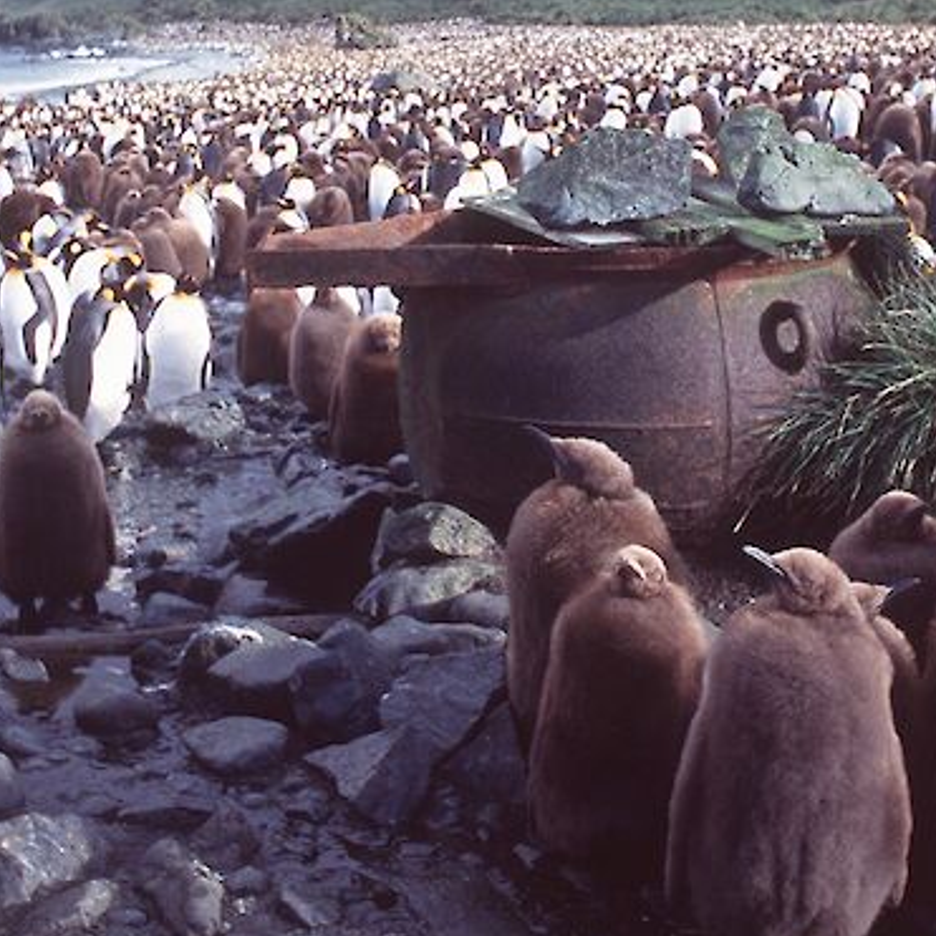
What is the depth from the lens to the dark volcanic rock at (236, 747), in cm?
437.5
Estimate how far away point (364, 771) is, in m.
4.082
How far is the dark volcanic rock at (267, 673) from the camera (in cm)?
469.1
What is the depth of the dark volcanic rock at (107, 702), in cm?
461.3
